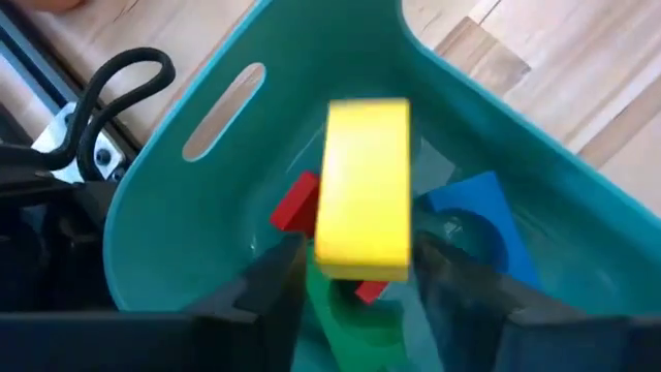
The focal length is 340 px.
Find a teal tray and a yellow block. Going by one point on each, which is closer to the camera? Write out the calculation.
Teal tray: at (485, 134), depth ≈ 14.6 cm
Yellow block: at (364, 186), depth ≈ 11.1 cm
Compare the depths: 11.1 < 14.6
Closer: yellow block
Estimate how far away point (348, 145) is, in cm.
12.1
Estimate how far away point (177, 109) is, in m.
0.116
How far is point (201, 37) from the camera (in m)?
0.198
